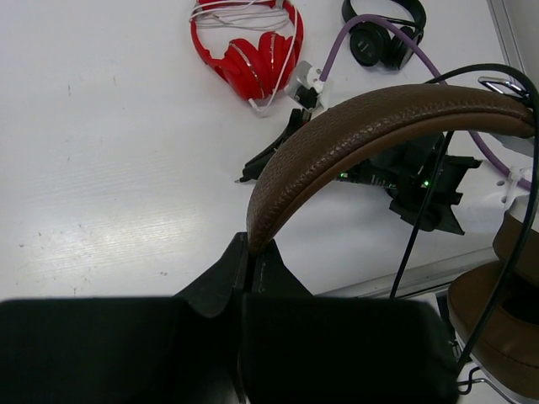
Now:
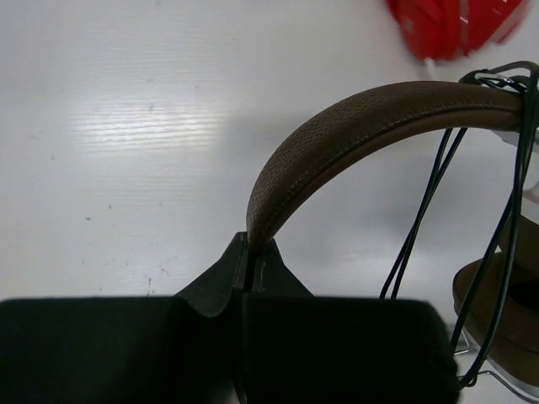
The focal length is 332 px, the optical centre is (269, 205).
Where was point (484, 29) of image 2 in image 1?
[270, 75]
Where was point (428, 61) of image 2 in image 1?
[251, 102]
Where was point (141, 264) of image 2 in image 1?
[67, 277]
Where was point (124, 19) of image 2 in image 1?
[46, 107]
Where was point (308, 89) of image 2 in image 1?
[179, 132]
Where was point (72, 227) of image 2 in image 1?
[7, 255]
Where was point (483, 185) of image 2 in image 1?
hidden
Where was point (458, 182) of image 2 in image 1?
hidden
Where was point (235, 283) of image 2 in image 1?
on the gripper
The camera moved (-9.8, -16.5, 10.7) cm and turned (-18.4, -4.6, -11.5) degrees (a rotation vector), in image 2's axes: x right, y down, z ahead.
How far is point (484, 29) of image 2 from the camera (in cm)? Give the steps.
In image 1: (270, 75)
Lens distortion: small
With the camera's turn undone = (270, 75) rotated by (18.4, 4.6, 11.5) degrees = (344, -66)
Disparity in x = 344 − 484 = -140 px
Pixels from centre = 344 − 269 = 75 px
Depth = (focal length × move right − pixels from centre × move ahead) ÷ disparity = (332 × (-9.8) − 75 × 10.7) ÷ (-140) = (-3253.6 − 802.5) ÷ (-140) = -4056.1 ÷ (-140) = 29.0 cm
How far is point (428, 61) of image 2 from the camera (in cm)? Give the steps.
In image 1: (251, 102)
Lens distortion: small
With the camera's turn undone = (251, 102) rotated by (18.4, 4.6, 11.5) degrees = (314, -32)
Disparity in x = 314 − 428 = -114 px
Pixels from centre = 314 − 269 = 45 px
Depth = (focal length × move right − pixels from centre × move ahead) ÷ disparity = (332 × (-9.8) − 45 × 10.7) ÷ (-114) = (-3253.6 − 481.5) ÷ (-114) = -3735.1 ÷ (-114) = 32.8 cm
